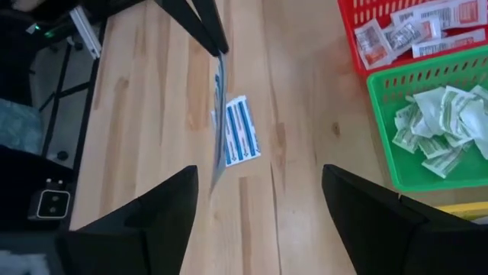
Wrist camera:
<question>For the green bin at (458,69), what's the left/right correction for the gripper? Use meters. Count right as positive.</question>
<answer>+0.191</answer>
<question>For the white bandage packet at (422,48), what's the left/right correction for the gripper? Use meters. Count right as positive.</question>
<answer>+0.186</answer>
<question>To point directly at the white bandage packet at (422,48), which way does the arm need to shift in the wrist camera view, upward or downward?</question>
<answer>up</answer>
<question>From the camera, how far is the green bin at (458,69)? Use meters.</question>
<answer>0.228</answer>
<question>How much more must the gripper move forward for its fingers to be level with the white bandage packet at (422,48)? Use meters.</question>
<answer>0.188</answer>
